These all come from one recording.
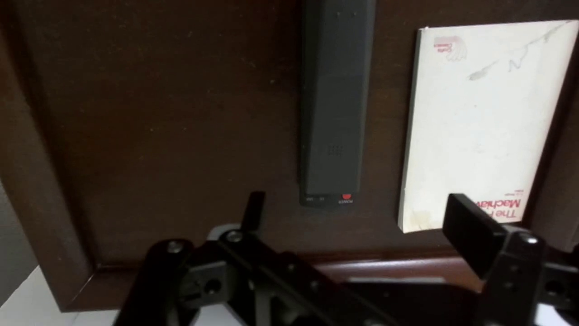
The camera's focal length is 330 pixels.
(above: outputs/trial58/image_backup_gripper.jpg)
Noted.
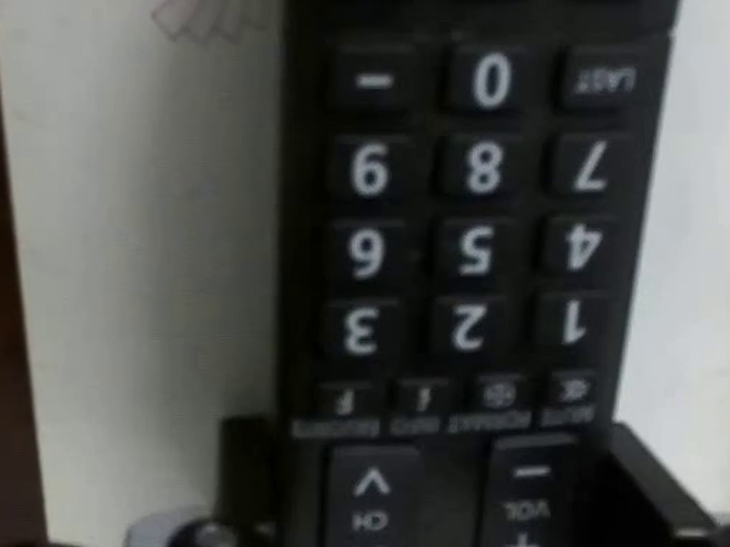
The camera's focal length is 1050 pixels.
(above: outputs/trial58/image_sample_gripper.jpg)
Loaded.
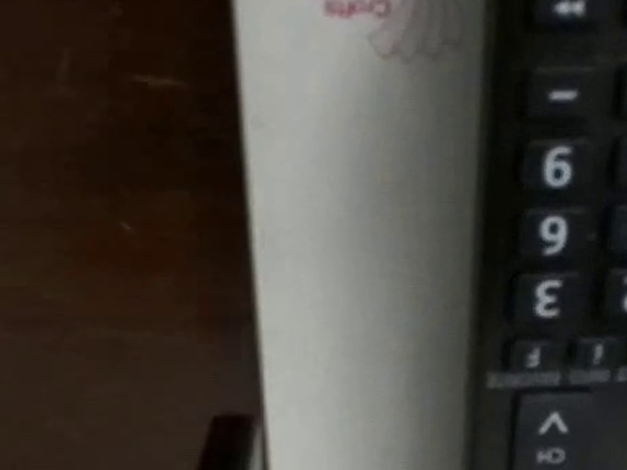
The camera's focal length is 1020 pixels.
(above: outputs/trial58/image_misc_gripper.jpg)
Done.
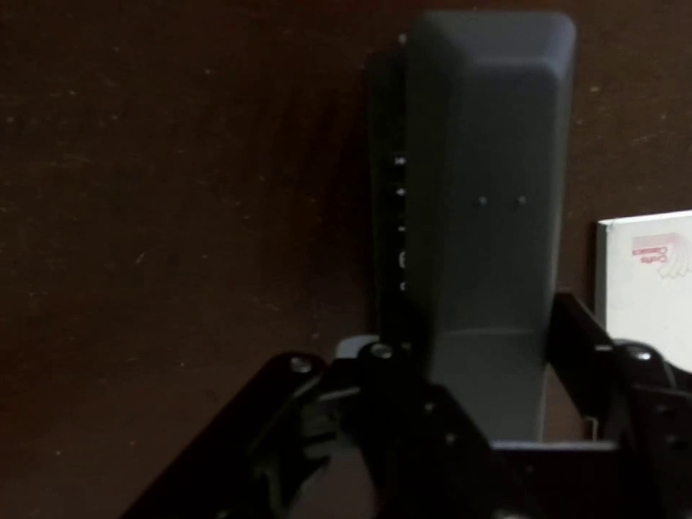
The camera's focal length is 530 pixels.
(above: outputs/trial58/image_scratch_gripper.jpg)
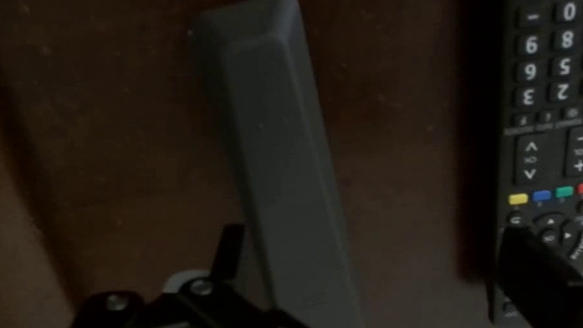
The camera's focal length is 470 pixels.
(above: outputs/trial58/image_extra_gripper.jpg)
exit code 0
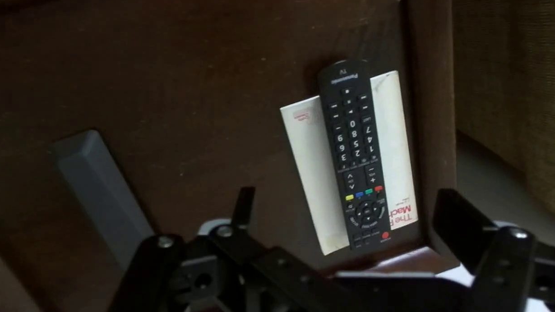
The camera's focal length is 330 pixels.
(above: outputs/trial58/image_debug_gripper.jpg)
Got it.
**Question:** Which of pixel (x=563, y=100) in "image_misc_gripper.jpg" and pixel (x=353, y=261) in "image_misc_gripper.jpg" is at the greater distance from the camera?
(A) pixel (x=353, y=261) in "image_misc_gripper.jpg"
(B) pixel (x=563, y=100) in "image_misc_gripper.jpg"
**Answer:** A

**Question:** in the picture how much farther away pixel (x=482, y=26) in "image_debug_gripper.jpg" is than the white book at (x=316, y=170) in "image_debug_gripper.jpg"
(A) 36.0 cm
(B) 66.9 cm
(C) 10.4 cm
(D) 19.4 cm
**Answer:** D

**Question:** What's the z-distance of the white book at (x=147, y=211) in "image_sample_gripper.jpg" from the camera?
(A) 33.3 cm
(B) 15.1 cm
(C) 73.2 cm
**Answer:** B

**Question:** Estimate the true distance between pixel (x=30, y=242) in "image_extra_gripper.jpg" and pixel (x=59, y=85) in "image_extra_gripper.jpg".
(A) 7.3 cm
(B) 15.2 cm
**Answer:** A

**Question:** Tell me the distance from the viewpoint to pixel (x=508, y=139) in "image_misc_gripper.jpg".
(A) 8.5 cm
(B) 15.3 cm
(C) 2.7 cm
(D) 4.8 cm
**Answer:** B

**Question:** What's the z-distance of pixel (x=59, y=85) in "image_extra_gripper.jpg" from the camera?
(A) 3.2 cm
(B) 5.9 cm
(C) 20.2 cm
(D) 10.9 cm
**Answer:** C

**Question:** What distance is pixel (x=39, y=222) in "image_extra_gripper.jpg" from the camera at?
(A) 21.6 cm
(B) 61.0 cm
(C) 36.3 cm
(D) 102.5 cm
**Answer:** A

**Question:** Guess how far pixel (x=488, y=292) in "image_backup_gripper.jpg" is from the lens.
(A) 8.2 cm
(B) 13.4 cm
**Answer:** A

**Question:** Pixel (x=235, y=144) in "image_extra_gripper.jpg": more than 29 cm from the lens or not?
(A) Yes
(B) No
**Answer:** B

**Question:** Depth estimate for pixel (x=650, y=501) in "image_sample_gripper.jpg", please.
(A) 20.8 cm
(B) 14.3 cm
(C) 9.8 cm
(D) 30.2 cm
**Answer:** B

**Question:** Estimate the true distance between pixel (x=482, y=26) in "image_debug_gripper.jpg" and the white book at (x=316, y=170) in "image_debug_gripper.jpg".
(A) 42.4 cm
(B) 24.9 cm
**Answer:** A

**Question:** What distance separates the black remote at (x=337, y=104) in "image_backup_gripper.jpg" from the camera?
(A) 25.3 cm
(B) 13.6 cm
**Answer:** A

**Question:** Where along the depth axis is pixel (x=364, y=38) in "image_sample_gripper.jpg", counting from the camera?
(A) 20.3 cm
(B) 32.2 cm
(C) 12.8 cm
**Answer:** C

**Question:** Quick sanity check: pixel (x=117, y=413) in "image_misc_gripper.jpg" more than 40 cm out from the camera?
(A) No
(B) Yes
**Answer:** A

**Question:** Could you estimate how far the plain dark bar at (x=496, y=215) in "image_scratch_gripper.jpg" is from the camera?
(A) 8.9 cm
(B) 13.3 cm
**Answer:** B

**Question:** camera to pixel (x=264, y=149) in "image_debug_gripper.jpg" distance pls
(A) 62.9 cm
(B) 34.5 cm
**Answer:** B

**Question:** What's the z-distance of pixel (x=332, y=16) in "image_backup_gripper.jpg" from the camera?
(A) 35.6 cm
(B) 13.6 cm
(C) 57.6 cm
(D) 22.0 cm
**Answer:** D

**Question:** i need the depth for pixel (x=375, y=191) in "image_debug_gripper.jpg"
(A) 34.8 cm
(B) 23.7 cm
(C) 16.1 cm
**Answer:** A

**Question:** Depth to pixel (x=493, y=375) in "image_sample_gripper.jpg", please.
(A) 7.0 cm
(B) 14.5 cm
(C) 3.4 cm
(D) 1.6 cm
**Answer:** B

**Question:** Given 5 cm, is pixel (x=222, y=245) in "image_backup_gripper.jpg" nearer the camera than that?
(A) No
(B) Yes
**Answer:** A

